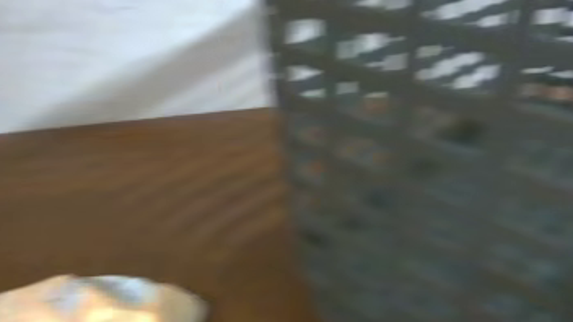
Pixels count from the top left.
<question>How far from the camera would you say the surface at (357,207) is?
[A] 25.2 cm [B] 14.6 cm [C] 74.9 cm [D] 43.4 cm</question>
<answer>A</answer>
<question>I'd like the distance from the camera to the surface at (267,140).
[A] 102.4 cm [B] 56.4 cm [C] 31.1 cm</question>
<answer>B</answer>
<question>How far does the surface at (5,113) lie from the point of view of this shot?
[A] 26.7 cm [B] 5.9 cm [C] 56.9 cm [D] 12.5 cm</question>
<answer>C</answer>
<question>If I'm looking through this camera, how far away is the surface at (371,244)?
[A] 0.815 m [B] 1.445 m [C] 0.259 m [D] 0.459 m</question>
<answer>C</answer>
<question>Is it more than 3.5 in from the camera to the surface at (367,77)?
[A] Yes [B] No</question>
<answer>A</answer>
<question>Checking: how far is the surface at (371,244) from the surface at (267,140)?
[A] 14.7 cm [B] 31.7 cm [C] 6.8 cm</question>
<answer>B</answer>
